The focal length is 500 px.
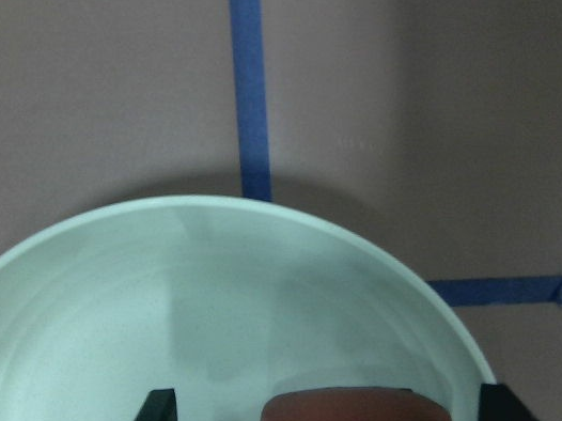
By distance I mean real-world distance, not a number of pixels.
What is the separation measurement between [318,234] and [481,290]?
7.0 centimetres

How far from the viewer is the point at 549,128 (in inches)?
6.54

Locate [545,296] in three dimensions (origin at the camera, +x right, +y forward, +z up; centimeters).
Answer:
(9.4, 17.5, -3.1)

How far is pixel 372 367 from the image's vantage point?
17.4cm

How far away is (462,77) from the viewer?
0.16 m

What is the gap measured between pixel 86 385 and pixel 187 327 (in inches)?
1.70

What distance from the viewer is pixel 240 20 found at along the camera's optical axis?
0.533 feet

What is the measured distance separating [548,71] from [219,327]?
0.461ft

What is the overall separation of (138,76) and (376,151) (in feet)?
0.27

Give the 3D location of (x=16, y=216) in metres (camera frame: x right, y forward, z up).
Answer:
(-0.092, 0.174, -0.002)

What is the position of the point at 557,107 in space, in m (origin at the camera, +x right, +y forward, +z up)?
(0.092, 0.165, 0.034)

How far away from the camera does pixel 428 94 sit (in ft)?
0.54

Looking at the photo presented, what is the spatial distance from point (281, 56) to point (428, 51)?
48 mm

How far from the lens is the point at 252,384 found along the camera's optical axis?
177mm

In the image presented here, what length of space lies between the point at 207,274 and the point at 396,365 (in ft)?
0.24

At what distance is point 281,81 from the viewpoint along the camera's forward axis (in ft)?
0.54

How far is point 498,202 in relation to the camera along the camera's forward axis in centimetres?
17.0

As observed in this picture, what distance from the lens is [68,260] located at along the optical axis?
158 mm
